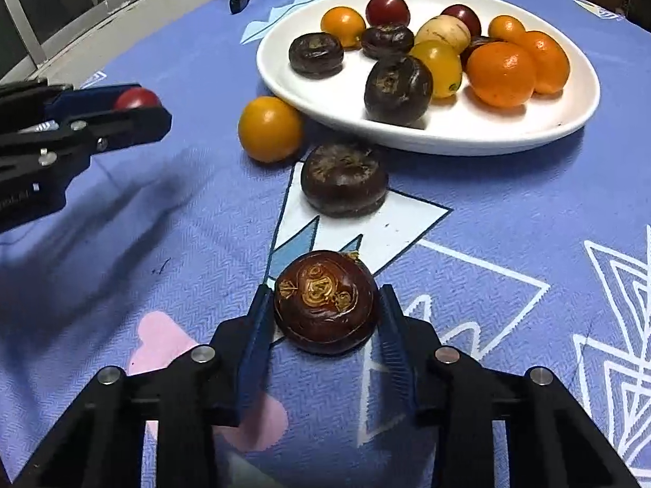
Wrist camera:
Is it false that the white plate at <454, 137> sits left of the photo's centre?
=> yes
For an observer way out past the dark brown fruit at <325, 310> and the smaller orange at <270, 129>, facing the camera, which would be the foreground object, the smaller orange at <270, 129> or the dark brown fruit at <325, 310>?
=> the smaller orange
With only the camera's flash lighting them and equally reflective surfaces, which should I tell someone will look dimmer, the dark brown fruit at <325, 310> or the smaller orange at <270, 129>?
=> the smaller orange
